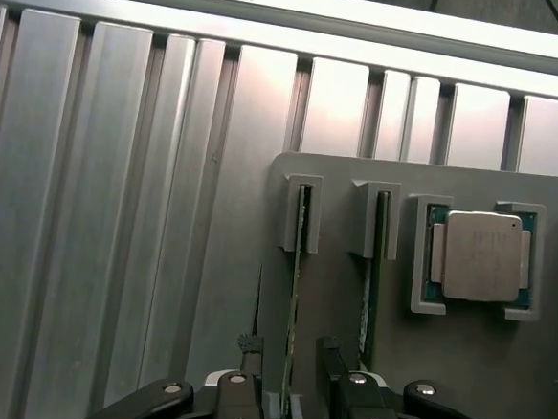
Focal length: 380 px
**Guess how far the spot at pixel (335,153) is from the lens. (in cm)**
20.5 centimetres.

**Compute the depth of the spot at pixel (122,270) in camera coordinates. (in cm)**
Close to 20.0 centimetres.

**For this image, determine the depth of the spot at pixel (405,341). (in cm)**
It's roughly 19.3 centimetres from the lens.

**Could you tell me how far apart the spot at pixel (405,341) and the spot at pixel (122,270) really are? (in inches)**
Straight line: 6.0 inches.

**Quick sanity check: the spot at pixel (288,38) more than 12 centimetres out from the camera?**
yes

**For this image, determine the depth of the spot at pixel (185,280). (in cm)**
I'd estimate 20.1 centimetres.

